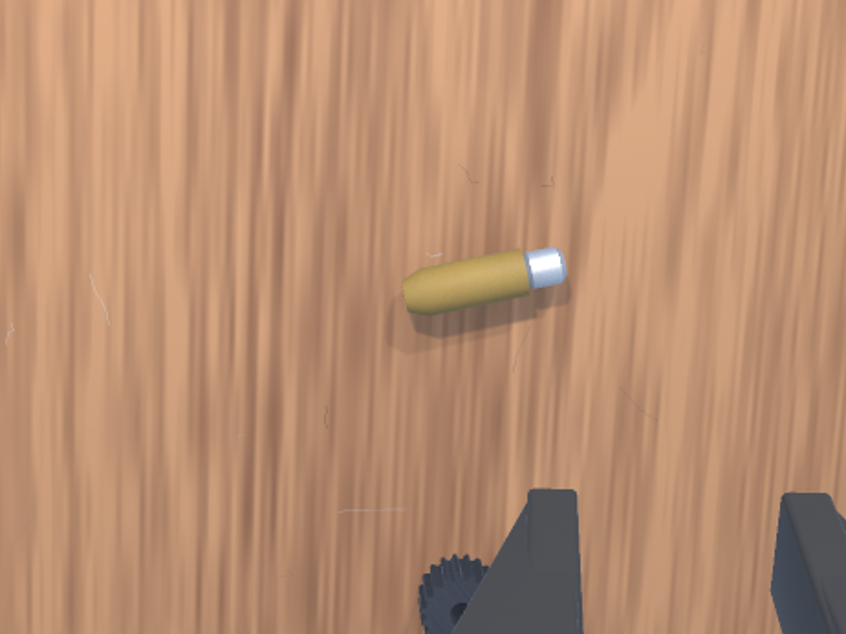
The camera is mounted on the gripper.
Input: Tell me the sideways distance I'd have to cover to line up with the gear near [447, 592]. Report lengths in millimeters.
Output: 51 millimeters left.
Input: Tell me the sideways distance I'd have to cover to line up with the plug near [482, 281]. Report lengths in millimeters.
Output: 39 millimeters left.
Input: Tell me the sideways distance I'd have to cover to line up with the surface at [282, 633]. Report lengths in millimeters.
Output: 110 millimeters left.
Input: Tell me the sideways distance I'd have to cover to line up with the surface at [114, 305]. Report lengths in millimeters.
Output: 160 millimeters left.
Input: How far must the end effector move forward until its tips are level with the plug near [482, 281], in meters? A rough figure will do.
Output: About 0.18 meters.
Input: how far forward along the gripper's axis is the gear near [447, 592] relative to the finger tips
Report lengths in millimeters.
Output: About 153 millimeters.
